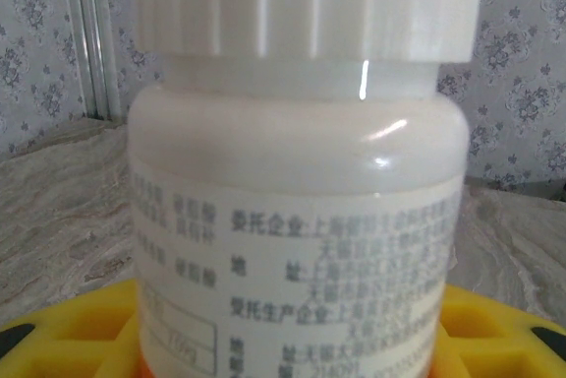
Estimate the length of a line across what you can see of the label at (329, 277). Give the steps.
Physical size ≈ 4.4 cm
Edge pixels: (137, 267), (444, 284)
Apparent size = √((444 - 137)² + (284 - 267)²) = 307 px
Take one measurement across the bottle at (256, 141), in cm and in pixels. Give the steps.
Physical size ≈ 4.7 cm
Edge pixels: (129, 141), (467, 141)
Apparent size = 467 - 129 = 338 px
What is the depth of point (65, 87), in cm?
59.4
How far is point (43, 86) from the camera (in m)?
0.552
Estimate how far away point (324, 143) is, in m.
0.044
